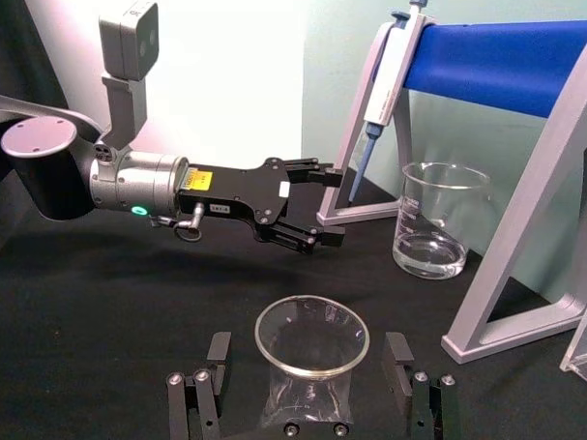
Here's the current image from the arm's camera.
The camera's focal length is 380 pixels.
Is the spot at pixel [376, 376] more in the foreground than the pipette near [379, 84]?
Yep.
is the spot at pixel [144, 245] further away than 1 meter from cam
Nope.
Please report the distance between the lens and the spot at pixel [42, 131]. [m] Round it.
Approximately 0.32 meters.
Let me know whether the spot at pixel [561, 407] is farther from the camera than 0.2 meters.
Yep.
Distance between the spot at pixel [111, 11] and the pipette near [379, 84] please
[m] Round it.
Approximately 0.29 meters.
Tell me the distance from the viewpoint to the spot at pixel [419, 236]. [m] Round it.
Roughly 0.43 meters.
